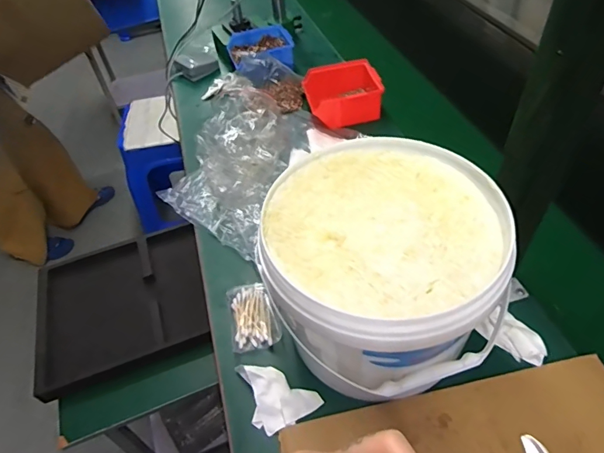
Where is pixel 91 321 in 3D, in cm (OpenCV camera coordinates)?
(-40.9, 18.4, 84.4)

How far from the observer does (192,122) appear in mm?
907

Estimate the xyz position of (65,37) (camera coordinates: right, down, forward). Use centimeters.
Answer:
(-79.2, -63.2, 145.3)

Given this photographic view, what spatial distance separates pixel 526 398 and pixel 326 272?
0.854 feet

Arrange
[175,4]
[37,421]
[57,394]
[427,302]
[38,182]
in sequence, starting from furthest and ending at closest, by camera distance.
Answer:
[38,182]
[175,4]
[37,421]
[57,394]
[427,302]

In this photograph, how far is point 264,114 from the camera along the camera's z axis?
76.6 centimetres

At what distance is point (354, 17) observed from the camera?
48.43 inches

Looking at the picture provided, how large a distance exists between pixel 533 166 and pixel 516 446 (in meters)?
0.271

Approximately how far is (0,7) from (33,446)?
3.934 ft

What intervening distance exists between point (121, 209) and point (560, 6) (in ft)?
6.243

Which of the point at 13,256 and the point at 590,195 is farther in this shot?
the point at 13,256

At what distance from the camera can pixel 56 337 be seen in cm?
83.3

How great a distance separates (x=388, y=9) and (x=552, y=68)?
1639 millimetres

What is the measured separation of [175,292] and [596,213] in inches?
53.33

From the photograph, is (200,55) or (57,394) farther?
(200,55)

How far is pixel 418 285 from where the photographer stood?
1.212 feet

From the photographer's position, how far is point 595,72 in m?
0.346

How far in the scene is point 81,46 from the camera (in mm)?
1560

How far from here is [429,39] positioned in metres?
1.798

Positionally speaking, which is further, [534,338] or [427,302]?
[534,338]

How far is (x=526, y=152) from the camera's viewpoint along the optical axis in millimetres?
413

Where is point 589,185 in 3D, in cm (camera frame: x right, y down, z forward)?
(95.6, -13.5, 144.4)

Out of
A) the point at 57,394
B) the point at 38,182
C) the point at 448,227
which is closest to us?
the point at 448,227
